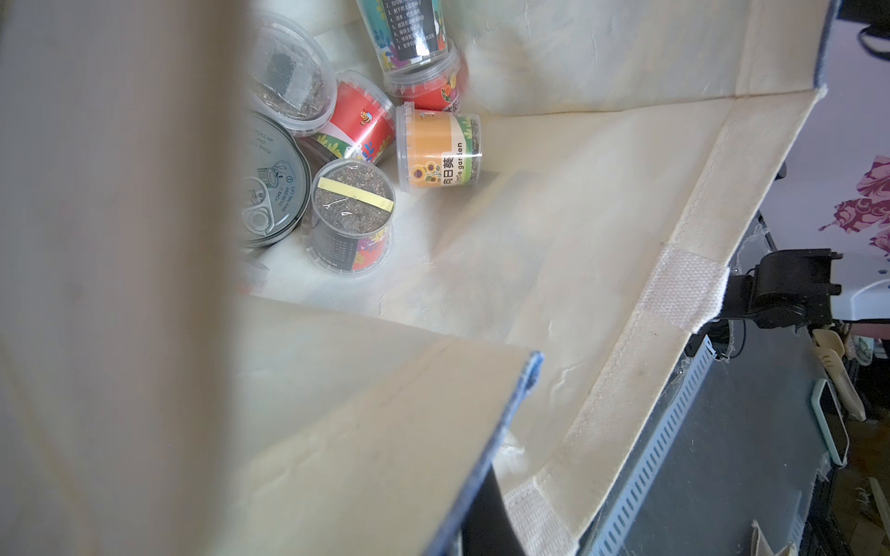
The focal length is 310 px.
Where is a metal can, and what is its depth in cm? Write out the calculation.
Pixel: (276, 180)
Edges: (269, 244), (281, 126)
Span in pixels = √((281 − 269)² + (244 − 126)²) = 119 px
True span ≈ 7.0 cm
Depth = focal length × true span / span in pixels = 310 × 7.0 / 119 = 18.2 cm
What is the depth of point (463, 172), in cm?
26.0
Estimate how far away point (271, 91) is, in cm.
19.2
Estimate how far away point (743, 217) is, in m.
0.147
